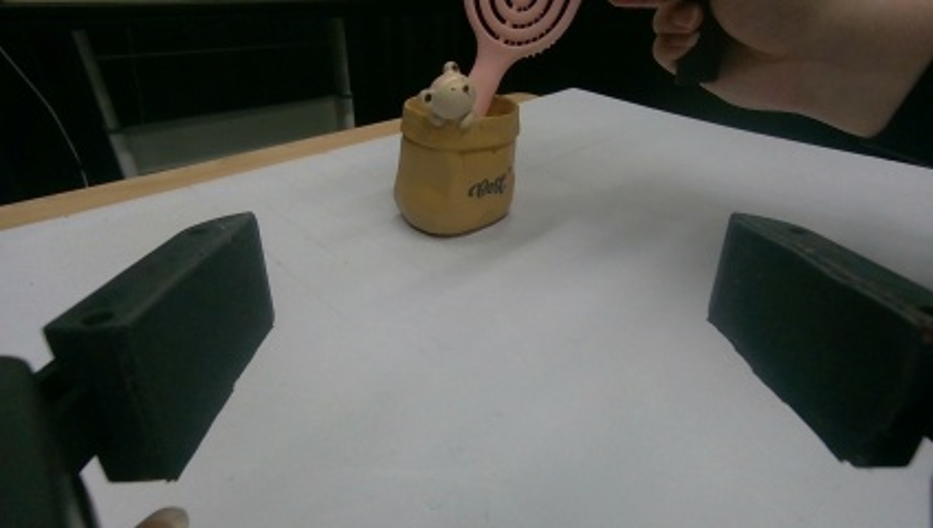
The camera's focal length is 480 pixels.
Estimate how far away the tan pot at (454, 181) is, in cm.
32.0
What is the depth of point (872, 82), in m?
0.236
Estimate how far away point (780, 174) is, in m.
0.447
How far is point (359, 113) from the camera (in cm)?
191.7
